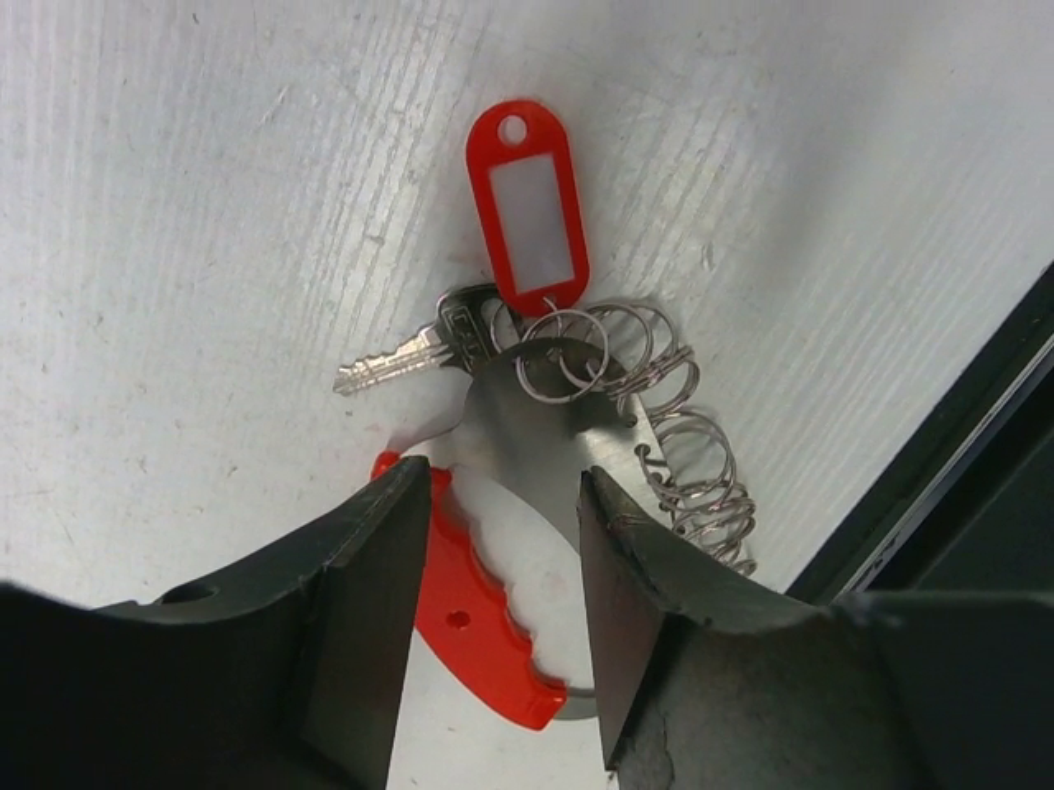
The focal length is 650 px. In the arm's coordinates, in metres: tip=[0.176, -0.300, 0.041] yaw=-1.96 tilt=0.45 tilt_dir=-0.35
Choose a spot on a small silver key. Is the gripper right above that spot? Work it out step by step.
Small silver key: at (455, 341)
Spot straight below the gripper: (507, 432)
Gap right in the picture ≈ -0.013 m
Gap up in the picture ≈ 0.024 m
Picture right, in the arm's axes = (cos(yaw), sin(yaw)) = (cos(-1.96), sin(-1.96)) = (-0.379, -0.925)
Picture up, in the arm's axes = (-sin(yaw), cos(yaw)) = (0.925, -0.379)
Move = gap right × picture right + gap up × picture up = -0.013 × (-0.379, -0.925) + 0.024 × (0.925, -0.379) = (0.027, 0.003) m
Target = tip + move = (0.176, -0.300) + (0.027, 0.003) = (0.203, -0.297) m
Length of the move = √(0.027² + 0.003²) = 0.027 m
Lined up (within 0.02 m)? 0.027 ≥ 0.02, so no
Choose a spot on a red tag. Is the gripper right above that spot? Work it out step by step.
Red tag: at (517, 152)
Spot straight below the gripper: (507, 432)
Gap right in the picture ≈ 0.002 m
Gap up in the picture ≈ 0.069 m
Picture right, in the arm's axes = (cos(yaw), sin(yaw)) = (cos(-1.96), sin(-1.96)) = (-0.379, -0.925)
Picture up, in the arm's axes = (-sin(yaw), cos(yaw)) = (0.925, -0.379)
Move = gap right × picture right + gap up × picture up = 0.002 × (-0.379, -0.925) + 0.069 × (0.925, -0.379) = (0.063, -0.028) m
Target = tip + move = (0.176, -0.300) + (0.063, -0.028) = (0.239, -0.328) m
Length of the move = √(0.063² + (-0.028)²) = 0.069 m
Lined up (within 0.02 m)? 0.069 ≥ 0.02, so no
